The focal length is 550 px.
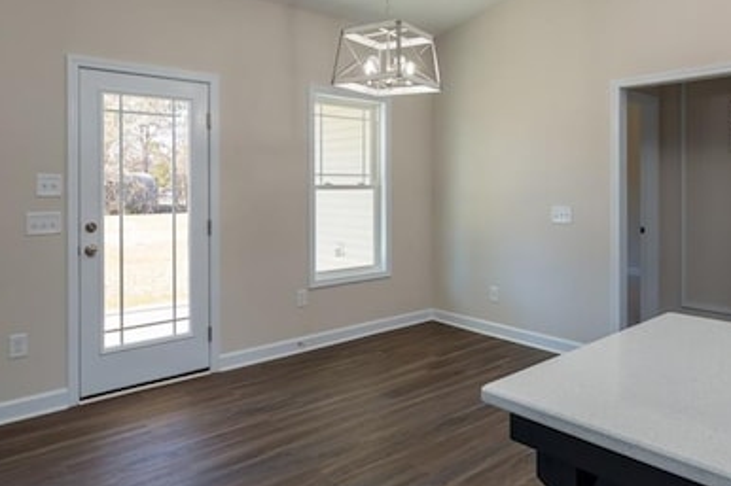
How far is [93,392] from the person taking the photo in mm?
3760

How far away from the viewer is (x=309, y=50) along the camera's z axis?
4.52 meters

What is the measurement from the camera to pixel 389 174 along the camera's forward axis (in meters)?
5.22

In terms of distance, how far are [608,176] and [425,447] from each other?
2425 millimetres

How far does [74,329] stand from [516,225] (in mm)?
3407

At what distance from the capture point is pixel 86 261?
365 cm

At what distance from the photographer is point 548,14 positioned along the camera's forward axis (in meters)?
4.35

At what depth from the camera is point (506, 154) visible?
4798 millimetres

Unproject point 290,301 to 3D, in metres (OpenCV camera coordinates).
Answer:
(-0.60, 0.46, 4.64)

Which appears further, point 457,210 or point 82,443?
point 457,210

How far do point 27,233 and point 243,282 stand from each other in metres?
1.47

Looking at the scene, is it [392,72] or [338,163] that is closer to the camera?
[392,72]

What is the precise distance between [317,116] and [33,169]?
7.13 ft

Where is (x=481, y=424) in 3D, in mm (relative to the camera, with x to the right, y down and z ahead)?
(681, 1032, 3313)

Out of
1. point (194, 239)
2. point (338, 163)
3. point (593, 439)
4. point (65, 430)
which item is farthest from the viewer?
point (338, 163)

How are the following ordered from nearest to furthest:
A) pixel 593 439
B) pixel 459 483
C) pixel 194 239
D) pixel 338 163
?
pixel 593 439 → pixel 459 483 → pixel 194 239 → pixel 338 163

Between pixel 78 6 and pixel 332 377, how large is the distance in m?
2.98

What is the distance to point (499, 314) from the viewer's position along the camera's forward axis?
5.04 m

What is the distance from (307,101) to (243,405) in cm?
239

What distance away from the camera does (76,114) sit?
350 cm

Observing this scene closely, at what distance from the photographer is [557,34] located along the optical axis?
4310mm

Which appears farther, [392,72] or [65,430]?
[65,430]

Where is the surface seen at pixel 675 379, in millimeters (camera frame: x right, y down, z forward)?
(748, 323, 1344)
